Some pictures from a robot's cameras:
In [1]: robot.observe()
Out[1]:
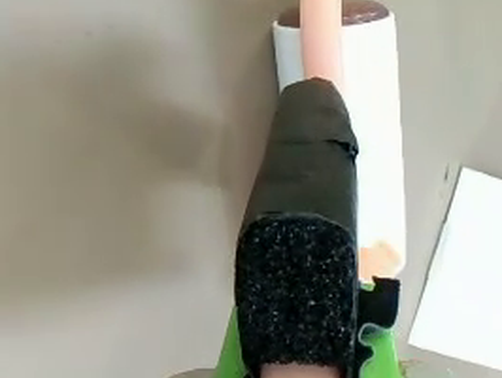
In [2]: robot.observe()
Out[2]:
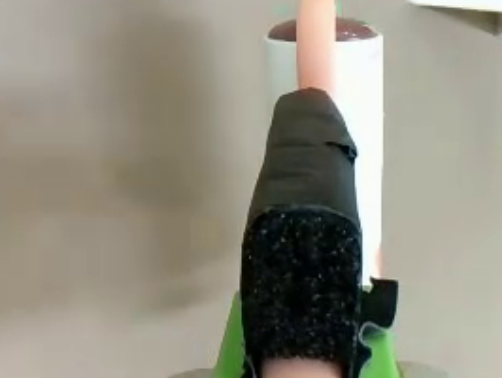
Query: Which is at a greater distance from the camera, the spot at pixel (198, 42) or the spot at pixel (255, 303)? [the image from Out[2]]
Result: spot at pixel (198, 42)
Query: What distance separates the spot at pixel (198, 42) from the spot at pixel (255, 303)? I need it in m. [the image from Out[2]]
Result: 0.210
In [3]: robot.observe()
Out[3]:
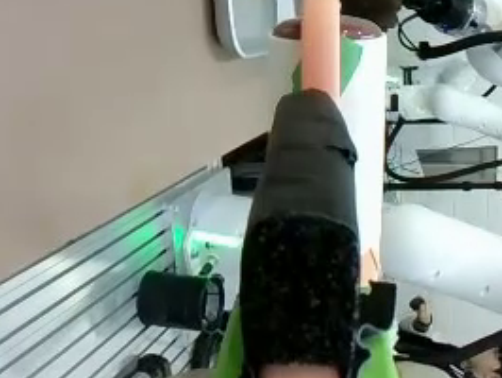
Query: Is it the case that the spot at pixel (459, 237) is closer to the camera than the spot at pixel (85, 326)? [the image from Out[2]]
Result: no
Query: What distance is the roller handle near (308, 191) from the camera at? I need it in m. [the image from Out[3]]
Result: 0.113
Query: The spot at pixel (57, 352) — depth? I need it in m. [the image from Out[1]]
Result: 0.218
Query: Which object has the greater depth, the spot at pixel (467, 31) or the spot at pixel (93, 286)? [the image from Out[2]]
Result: spot at pixel (467, 31)
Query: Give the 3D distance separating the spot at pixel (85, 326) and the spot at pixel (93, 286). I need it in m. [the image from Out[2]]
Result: 0.017
